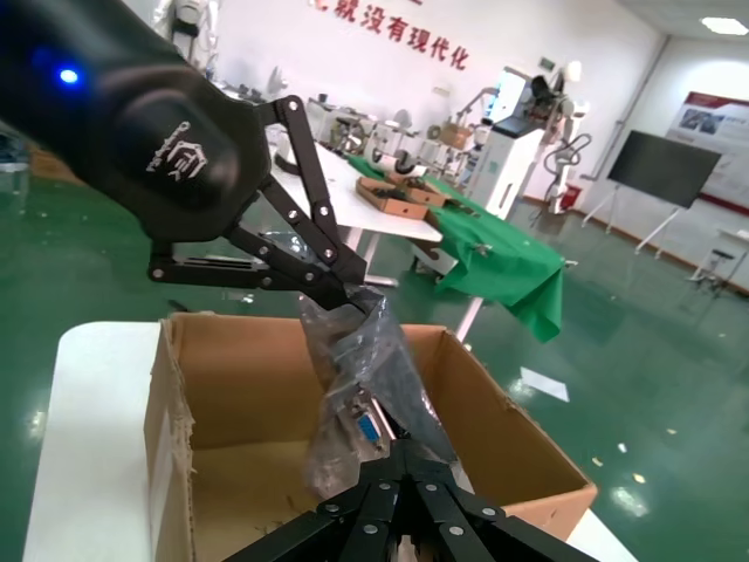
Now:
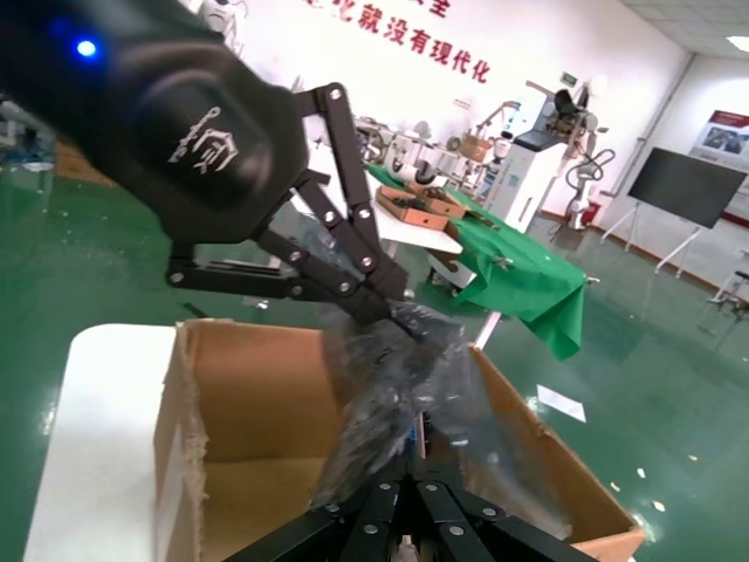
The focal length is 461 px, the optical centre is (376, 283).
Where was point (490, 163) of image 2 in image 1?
[471, 150]
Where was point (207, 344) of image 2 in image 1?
[191, 336]
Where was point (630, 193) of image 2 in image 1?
[609, 176]
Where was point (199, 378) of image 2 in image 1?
[184, 367]
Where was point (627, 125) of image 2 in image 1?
[605, 109]
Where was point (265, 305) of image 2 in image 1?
[250, 298]
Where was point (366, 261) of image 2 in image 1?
[328, 253]
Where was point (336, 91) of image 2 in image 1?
[293, 103]
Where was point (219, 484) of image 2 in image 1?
[208, 467]
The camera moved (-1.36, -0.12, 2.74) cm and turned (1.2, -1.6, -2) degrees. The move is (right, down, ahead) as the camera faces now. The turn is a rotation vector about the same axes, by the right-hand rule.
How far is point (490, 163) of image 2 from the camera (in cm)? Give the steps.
Match in image 1: (471, 150)
Lens distortion: small
Without the rotation = (471, 150) rotated by (-1.2, 1.6, 2) degrees = (488, 163)
Parallax in x = 488 − 490 = -2 px, too small to triangulate
Depth by eye ≈ 597.9 cm
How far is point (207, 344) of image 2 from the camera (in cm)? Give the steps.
Match in image 1: (191, 336)
Lens distortion: small
Without the rotation = (191, 336) rotated by (-1.2, 1.6, 2) degrees = (203, 339)
Parallax in y = 339 − 344 = -5 px, too small to triangulate
Depth by eye ≈ 39.3 cm
